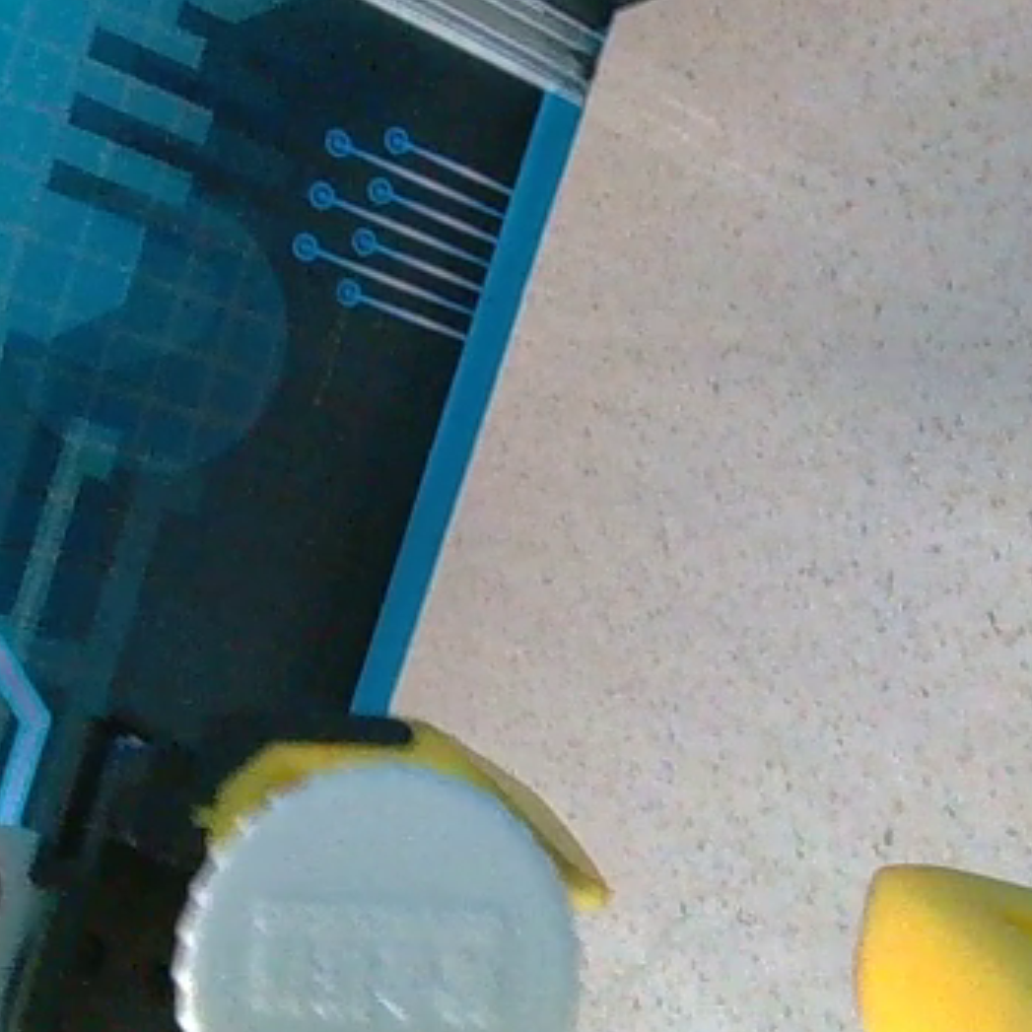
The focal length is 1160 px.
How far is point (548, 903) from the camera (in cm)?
12.2
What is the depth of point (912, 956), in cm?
8.5
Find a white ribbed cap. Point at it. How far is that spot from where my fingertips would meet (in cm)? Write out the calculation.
Where the fingertips would meet: pixel (411, 926), depth ≈ 9.3 cm
White ribbed cap: pixel (379, 956), depth ≈ 12.1 cm
Ahead = object depth − fingertip depth = 12.1 − 9.3 = 2.8 cm
Right of the fingertips ≈ -0.3 cm
Down from the fingertips ≈ 1.3 cm
Distance = √(ahead² + right² + down²) = √(2.8² + (-0.3)² + 1.3²) = 3.1 cm
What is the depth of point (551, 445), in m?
0.683
